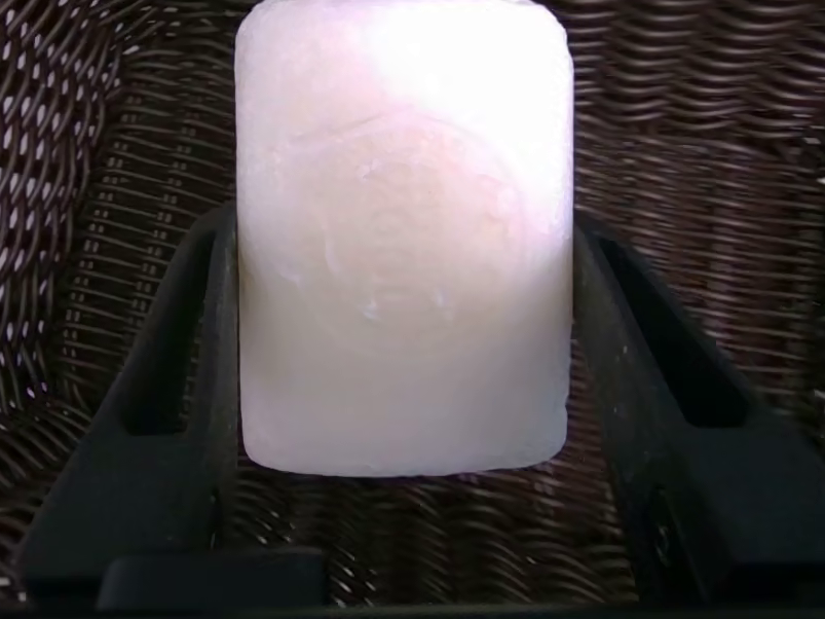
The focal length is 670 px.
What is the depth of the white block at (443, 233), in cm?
15.5
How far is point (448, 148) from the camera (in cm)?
15.0
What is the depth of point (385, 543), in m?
0.18
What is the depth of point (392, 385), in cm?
15.4
